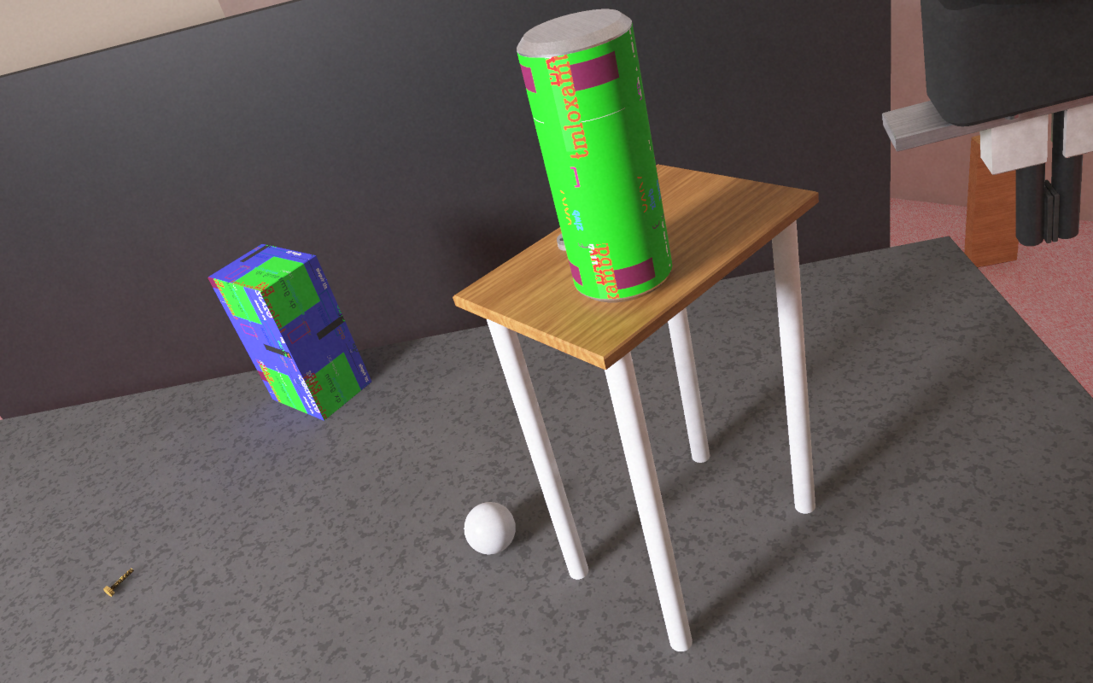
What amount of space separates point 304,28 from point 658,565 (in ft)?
2.503

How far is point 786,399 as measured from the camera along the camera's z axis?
21.50 inches

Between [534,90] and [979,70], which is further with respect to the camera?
[534,90]

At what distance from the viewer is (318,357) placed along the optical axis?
0.819 meters

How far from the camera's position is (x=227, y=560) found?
702 mm

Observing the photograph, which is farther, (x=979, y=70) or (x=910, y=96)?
(x=910, y=96)

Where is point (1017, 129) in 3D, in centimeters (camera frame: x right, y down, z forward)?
(17.1, -7.7, 29.5)

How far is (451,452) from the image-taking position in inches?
29.61

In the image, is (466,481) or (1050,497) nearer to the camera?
(1050,497)

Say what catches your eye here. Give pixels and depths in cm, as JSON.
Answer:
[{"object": "bolt", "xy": [111, 589], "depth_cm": 69.5}, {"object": "box", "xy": [292, 329], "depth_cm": 78.9}]

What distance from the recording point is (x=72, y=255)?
1.117 metres

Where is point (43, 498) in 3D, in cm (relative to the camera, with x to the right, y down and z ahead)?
(-52.1, 16.3, 84.4)

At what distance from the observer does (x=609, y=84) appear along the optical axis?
355 mm

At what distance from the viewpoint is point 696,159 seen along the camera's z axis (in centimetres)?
103.3

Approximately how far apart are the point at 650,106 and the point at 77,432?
2.548 ft

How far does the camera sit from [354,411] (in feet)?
2.761

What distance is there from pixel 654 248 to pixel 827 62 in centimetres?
68.6

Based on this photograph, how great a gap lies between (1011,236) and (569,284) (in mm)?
2206
